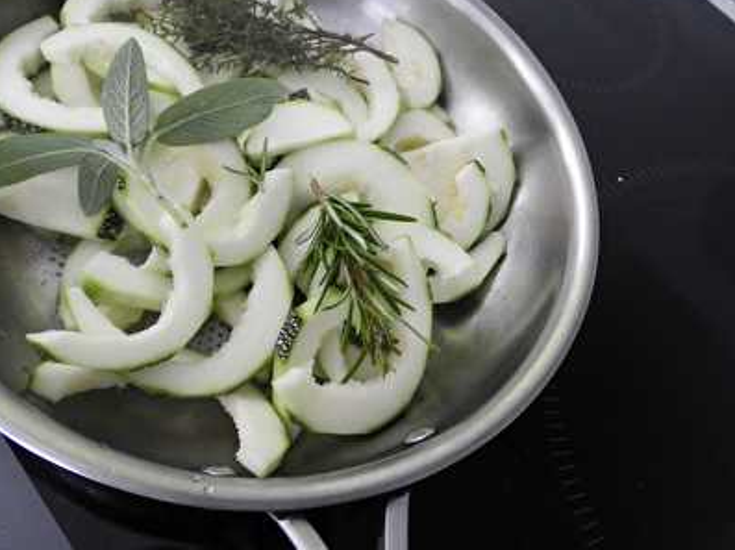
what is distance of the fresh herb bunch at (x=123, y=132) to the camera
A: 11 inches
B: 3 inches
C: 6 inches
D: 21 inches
D
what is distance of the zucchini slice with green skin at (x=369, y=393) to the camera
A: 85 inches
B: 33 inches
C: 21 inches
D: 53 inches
C
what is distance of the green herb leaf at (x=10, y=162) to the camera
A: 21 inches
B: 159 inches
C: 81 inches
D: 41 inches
A
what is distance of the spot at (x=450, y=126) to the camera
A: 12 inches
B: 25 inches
B
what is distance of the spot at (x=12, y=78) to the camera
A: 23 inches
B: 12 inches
A
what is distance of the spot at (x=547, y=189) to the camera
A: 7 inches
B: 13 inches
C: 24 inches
C
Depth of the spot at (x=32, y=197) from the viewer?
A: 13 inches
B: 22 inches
B
